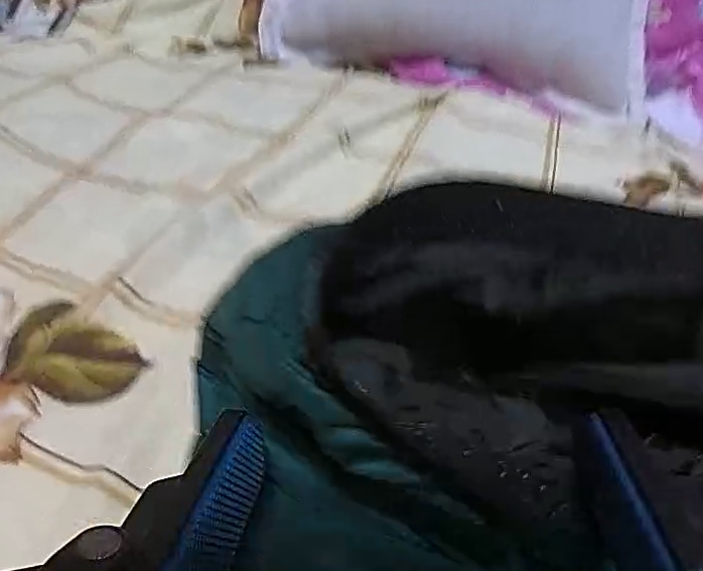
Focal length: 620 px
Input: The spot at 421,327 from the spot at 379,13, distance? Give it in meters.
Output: around 0.502 meters
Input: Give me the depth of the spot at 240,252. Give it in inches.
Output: around 13.3 inches
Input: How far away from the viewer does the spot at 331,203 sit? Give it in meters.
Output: around 0.382 meters
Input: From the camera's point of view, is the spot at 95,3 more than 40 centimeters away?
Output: yes
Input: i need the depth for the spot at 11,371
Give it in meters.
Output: around 0.265 meters
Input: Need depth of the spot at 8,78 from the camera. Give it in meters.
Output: around 0.457 meters
